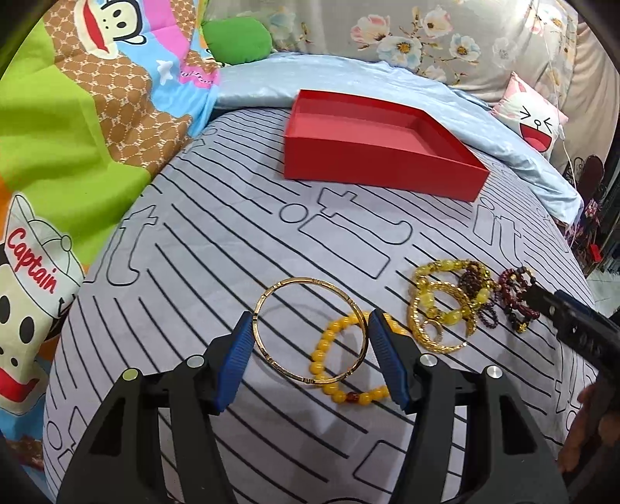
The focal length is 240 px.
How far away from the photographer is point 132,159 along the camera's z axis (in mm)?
234

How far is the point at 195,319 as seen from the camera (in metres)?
0.14

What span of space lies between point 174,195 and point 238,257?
114 millimetres

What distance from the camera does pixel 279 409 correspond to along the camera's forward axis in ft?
0.36

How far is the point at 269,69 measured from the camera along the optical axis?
56.9 cm

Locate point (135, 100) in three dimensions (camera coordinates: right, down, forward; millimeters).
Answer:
(-253, -219, 221)

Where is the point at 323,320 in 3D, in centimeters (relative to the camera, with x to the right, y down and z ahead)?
(0.9, 4.4, 15.0)

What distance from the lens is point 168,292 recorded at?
0.15m

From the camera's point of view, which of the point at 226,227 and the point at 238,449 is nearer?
the point at 238,449

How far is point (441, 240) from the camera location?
0.671 ft

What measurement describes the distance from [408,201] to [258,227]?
0.16 m

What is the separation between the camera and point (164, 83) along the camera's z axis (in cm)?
29.6

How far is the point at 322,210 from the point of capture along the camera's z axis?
21.5 centimetres

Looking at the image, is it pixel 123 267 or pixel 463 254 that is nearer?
pixel 123 267

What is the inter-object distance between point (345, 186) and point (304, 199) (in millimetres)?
49

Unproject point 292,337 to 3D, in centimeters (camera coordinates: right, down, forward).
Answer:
(-1.1, 5.3, 14.1)

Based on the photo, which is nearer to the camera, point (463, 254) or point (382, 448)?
point (382, 448)

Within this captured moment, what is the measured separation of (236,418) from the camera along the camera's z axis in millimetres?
105

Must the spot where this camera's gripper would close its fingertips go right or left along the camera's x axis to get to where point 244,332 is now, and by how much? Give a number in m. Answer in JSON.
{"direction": "left", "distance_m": 0.029}

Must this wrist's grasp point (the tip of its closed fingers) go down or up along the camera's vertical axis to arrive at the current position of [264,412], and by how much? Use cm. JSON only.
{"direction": "down", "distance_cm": 5.4}

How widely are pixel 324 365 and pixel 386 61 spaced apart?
4.214ft

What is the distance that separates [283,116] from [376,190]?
253mm

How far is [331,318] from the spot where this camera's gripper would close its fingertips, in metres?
0.03

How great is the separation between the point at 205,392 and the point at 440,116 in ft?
1.93

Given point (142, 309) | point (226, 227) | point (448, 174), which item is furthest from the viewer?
point (448, 174)

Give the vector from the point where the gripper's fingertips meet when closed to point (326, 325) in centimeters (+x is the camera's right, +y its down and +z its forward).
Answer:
(1.1, 1.2, 1.7)

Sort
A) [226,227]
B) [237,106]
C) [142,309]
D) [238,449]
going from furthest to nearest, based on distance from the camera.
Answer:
[237,106] > [226,227] > [142,309] > [238,449]
